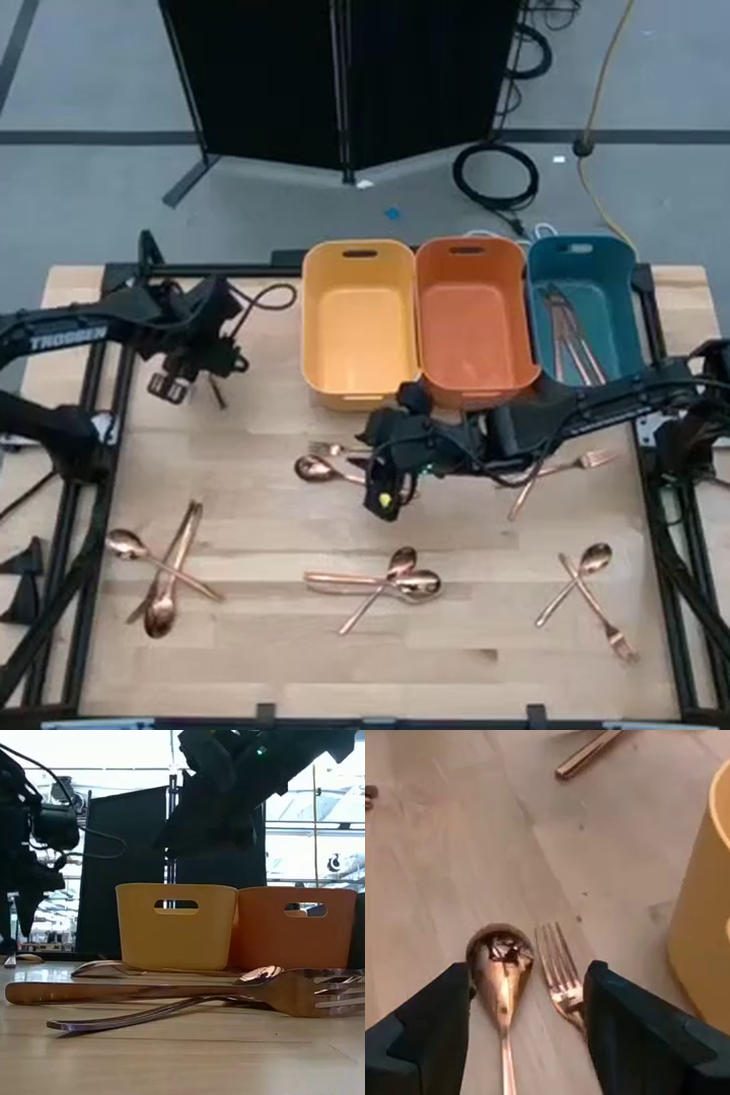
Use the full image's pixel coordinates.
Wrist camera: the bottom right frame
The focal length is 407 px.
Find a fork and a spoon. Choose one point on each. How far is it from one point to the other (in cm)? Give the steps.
Fork: pixel (560, 979), depth ≈ 25.4 cm
Spoon: pixel (500, 960), depth ≈ 25.9 cm
Difference across the image ≈ 3.9 cm
Depth difference = 25.9 - 25.4 = 0.5 cm
Straight-line distance = √(difference across the image² + depth difference²) = √(3.9² + 0.5²) = 3.9 cm
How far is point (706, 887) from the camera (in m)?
0.177
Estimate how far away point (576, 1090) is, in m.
0.219
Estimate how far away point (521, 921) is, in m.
0.278
